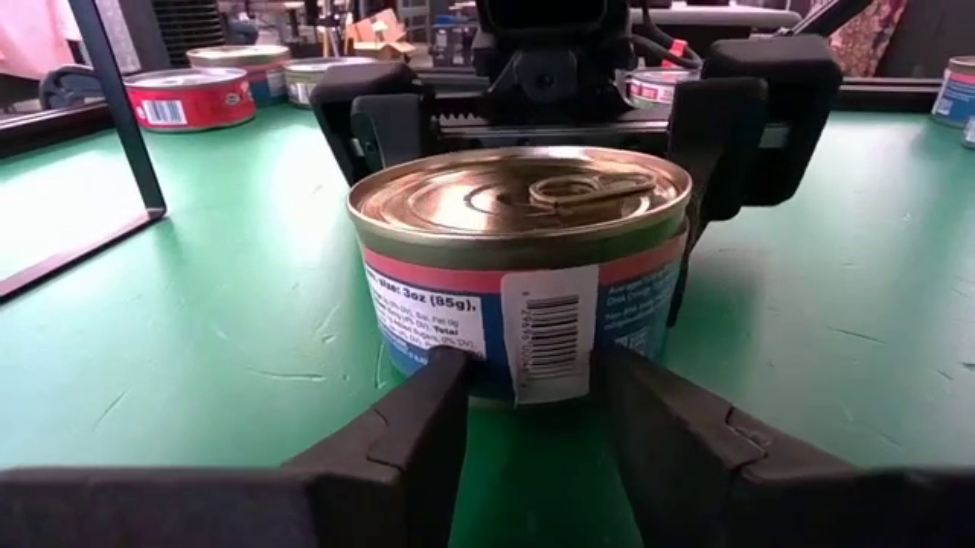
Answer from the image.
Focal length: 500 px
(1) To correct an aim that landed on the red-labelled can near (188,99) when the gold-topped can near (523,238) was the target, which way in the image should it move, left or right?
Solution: Right.
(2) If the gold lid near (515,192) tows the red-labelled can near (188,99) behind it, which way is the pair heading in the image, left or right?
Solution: Right.
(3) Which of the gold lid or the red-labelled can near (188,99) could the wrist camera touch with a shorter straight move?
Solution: The gold lid.
